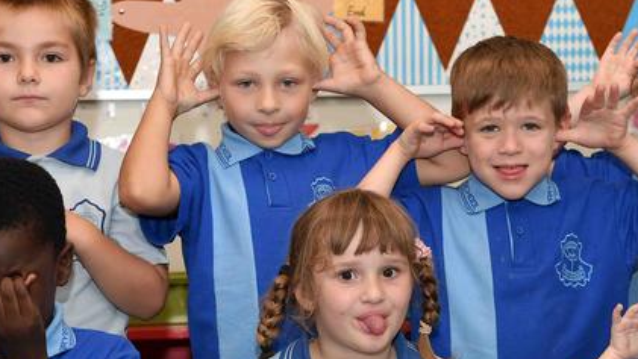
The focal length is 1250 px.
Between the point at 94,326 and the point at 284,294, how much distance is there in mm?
489

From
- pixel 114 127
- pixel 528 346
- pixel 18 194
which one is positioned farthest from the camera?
pixel 114 127

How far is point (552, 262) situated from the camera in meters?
2.58

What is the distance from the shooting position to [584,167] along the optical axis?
2884 millimetres

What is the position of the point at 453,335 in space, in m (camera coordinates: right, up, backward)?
(0.28, -0.32, -2.58)

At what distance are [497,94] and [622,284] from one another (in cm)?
48

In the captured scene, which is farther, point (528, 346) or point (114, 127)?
point (114, 127)

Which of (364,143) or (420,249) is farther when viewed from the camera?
(364,143)

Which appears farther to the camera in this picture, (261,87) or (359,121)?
(359,121)

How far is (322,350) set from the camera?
7.60 ft

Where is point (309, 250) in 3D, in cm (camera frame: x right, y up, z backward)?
(-2, -13, -230)

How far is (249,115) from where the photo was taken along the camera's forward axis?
2617mm

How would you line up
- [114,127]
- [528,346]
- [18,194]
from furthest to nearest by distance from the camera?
[114,127] → [528,346] → [18,194]

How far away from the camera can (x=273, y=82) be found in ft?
8.60

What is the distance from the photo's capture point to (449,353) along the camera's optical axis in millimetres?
2576

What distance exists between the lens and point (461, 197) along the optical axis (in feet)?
8.78

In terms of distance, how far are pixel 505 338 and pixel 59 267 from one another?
0.94 metres

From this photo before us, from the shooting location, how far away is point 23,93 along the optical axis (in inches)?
102

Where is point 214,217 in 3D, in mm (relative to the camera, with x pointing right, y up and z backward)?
(-219, -79, -2631)

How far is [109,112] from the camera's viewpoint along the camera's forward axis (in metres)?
3.95

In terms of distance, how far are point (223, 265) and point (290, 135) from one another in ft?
1.02

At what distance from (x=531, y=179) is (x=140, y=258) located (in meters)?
0.83

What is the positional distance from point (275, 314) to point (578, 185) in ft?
2.55
